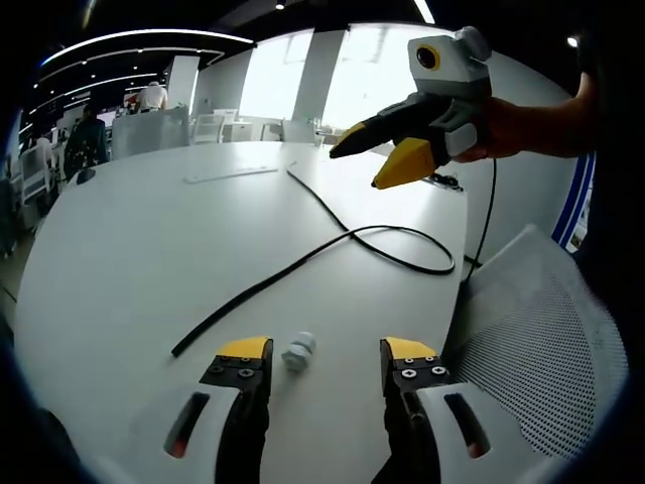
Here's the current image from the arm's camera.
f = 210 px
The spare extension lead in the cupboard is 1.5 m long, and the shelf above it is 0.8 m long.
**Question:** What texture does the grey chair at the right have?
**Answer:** A mesh with small holes

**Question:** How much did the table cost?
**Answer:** I can't tell the table's price from the photo.

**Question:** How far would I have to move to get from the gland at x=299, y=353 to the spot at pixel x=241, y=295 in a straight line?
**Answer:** 8.9 cm

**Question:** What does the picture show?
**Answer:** A white table in an office with a black cable and a small pale fitting on it, the camera's gripper jaws in front, and a hand holding another yellow-tipped gripper at the right.

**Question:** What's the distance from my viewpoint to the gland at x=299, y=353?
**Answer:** 15.5 cm

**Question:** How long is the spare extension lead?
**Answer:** 1.5 m

